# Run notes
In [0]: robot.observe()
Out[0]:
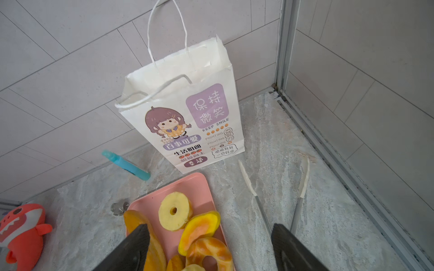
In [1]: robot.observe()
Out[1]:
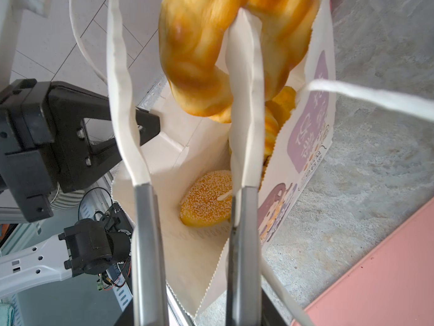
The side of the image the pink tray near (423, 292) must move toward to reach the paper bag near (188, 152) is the left.
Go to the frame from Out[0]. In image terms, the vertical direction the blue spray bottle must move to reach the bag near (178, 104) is up.
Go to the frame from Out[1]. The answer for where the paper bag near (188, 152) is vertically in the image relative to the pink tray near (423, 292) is up.
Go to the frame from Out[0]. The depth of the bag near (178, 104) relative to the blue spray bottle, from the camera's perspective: closer.
